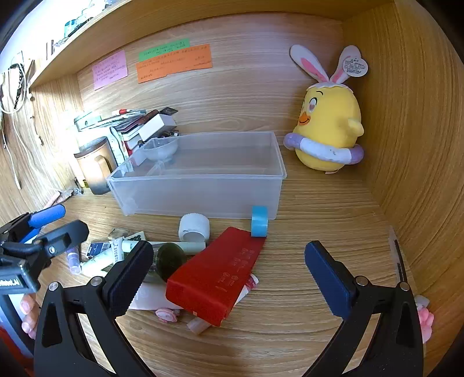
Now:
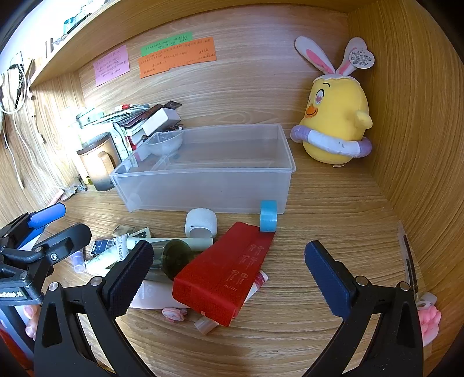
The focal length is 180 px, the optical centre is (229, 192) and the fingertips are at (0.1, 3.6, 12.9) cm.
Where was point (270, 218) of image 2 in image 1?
[261, 223]
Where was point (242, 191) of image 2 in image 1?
[234, 197]
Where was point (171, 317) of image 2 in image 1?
[164, 318]
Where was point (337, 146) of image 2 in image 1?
[329, 153]
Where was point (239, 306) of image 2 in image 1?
[230, 307]
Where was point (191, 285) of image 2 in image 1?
[184, 287]
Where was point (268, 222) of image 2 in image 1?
[259, 227]
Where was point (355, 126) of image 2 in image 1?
[347, 133]
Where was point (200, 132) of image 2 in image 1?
[195, 139]
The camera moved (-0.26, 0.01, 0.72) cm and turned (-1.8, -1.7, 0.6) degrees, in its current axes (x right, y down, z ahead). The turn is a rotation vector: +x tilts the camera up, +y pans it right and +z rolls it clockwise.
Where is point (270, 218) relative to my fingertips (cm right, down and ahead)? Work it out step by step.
Match in image 1: (261, 223)
Lens distortion: small
Corrected for the turn = (261, 223) rotated by (1.8, 1.7, -0.6) degrees = (267, 217)
Shift in x = 267 - 270 = -3 px, too small to triangulate
Depth by eye ≈ 19.2 cm
Right of the camera = (x - centre x) * depth / focal length = (270 - 229) * 19.2 / 180 = 4.4 cm
Down from the camera = (y - centre y) * depth / focal length = (218 - 192) * 19.2 / 180 = 2.8 cm
From the fingertips = (right, down, depth) - fingertips = (4.4, 2.8, 19.2) - (0.1, 3.6, 12.9) = (4.3, -0.8, 6.3) cm
Would the fingertips close on that exact spot? no
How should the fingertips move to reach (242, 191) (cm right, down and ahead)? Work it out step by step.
Match in image 1: (234, 197)
Lens distortion: small
Corrected for the turn = (234, 197) rotated by (1.8, 1.7, -0.6) degrees = (239, 191)
Shift in x = 239 - 242 = -3 px, too small to triangulate
Depth by eye ≈ 21.6 cm
Right of the camera = (x - centre x) * depth / focal length = (242 - 229) * 21.6 / 180 = 1.6 cm
Down from the camera = (y - centre y) * depth / focal length = (191 - 192) * 21.6 / 180 = -0.1 cm
From the fingertips = (right, down, depth) - fingertips = (1.6, -0.1, 21.6) - (0.1, 3.6, 12.9) = (1.5, -3.7, 8.7) cm
Would the fingertips close on that exact spot? no
